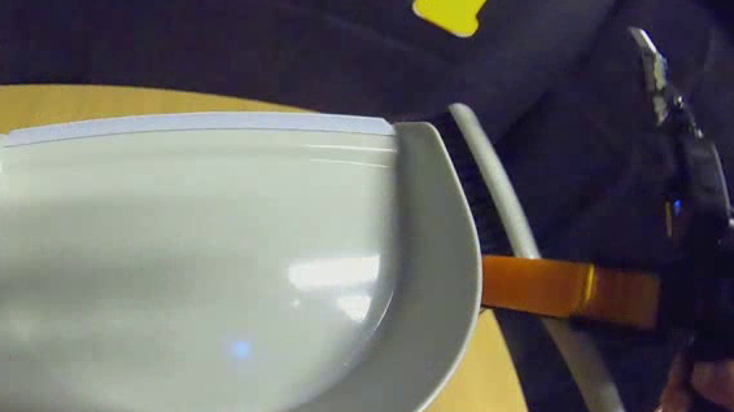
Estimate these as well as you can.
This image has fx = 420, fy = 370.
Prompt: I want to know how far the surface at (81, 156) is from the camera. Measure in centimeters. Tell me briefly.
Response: Looks like 14.1 centimeters.

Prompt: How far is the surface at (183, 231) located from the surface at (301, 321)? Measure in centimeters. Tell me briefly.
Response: approx 6.1 centimeters

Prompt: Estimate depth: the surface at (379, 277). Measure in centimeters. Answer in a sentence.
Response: It's about 17.4 centimeters away.

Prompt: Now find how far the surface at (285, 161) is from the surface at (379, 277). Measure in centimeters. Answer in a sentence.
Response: My estimate is 6.6 centimeters.

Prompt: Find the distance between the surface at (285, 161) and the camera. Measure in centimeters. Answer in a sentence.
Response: It's roughly 17.2 centimeters from the lens.

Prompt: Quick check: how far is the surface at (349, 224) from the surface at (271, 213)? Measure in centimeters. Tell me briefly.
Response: About 3.3 centimeters apart.

